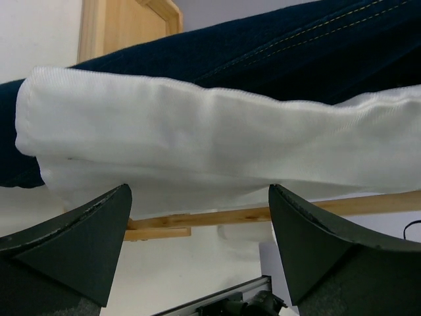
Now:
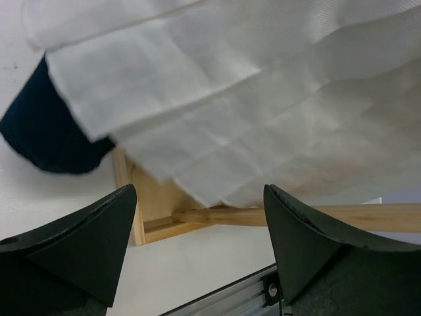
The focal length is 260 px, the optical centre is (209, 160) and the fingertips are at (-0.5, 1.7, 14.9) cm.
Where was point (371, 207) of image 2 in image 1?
[332, 201]
